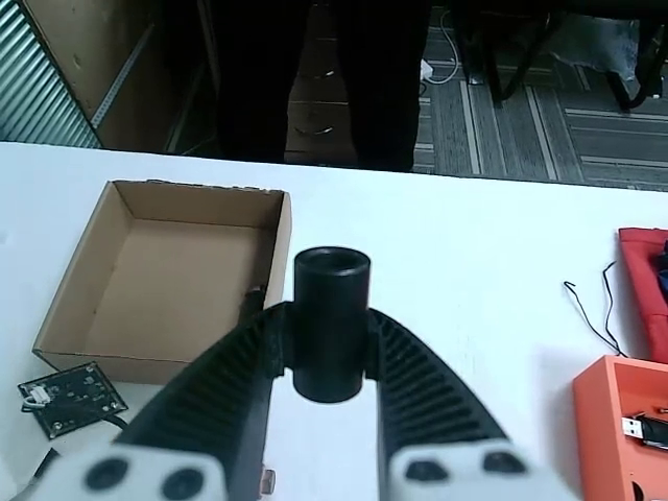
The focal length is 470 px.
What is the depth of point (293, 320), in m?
0.141
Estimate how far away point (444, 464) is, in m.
0.081
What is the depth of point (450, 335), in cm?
37.0
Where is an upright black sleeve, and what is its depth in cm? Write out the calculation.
Pixel: (331, 318)
Opposite edges: (321, 403), (336, 246)
Span in pixels = √((336 − 321)² + (403 − 246)²) = 158 px
Physical span ≈ 4.8 cm
Depth = focal length × physical span / span in pixels = 470 × 4.8 / 158 = 14.3 cm
